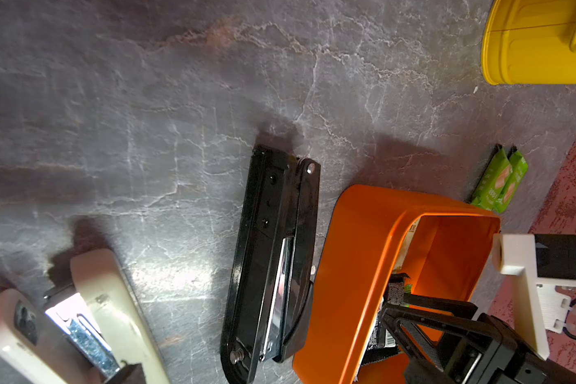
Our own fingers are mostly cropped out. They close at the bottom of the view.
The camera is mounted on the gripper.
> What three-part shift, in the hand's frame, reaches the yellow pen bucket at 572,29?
right 222 millimetres, then up 114 millimetres, then forward 181 millimetres
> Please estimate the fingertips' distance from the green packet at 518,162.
about 447 millimetres
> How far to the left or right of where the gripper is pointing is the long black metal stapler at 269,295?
left 4 millimetres
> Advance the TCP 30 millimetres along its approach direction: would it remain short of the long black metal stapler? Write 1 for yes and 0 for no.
1
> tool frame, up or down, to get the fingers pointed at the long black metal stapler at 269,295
down
